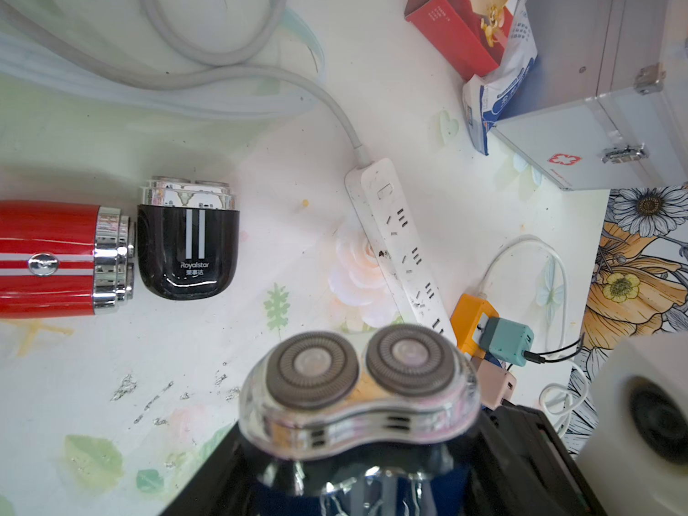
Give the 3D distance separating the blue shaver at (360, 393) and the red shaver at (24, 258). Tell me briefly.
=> About 18.0 cm, straight-line.
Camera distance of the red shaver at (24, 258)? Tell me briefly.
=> 15.5 cm, roughly.
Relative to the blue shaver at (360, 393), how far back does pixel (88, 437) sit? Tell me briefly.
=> Pixel (88, 437) is 14.0 cm farther back.
